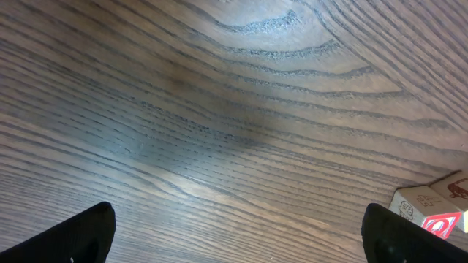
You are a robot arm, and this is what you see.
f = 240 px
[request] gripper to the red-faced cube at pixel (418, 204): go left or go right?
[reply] Right
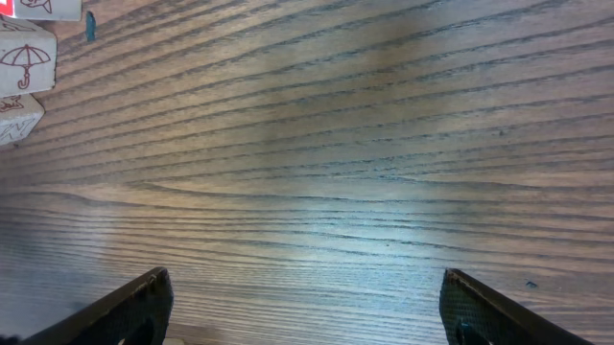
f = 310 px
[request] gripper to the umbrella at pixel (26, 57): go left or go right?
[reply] Left
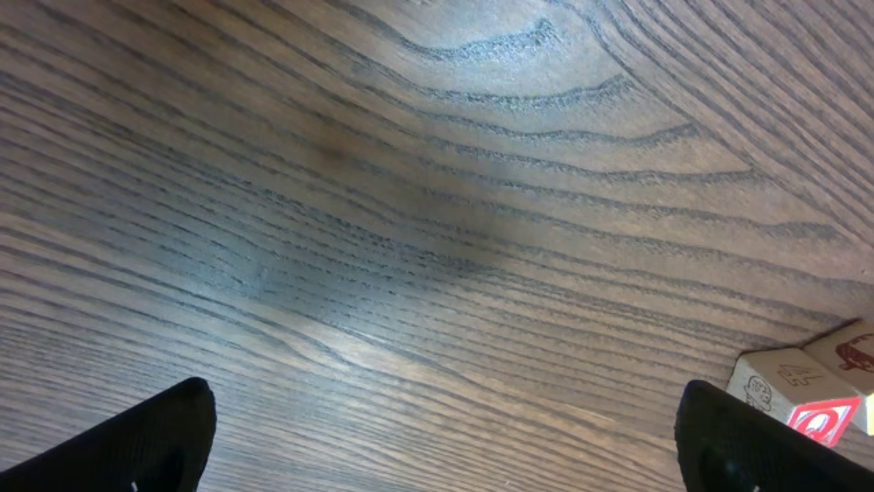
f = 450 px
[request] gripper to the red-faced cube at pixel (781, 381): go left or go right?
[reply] Right
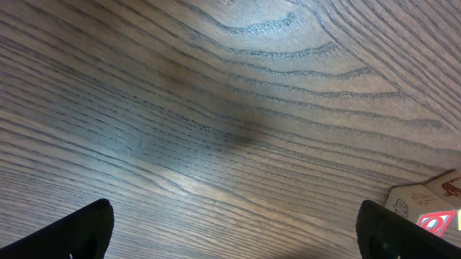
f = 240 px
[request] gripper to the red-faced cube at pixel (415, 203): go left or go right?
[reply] Right
